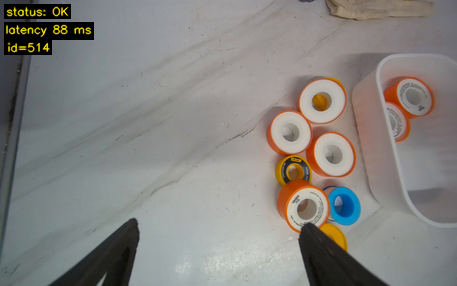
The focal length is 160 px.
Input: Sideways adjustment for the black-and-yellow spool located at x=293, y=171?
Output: Right by 4.6 inches
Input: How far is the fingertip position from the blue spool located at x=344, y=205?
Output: 10.6 inches
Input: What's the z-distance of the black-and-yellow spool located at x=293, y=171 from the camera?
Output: 10.8 inches
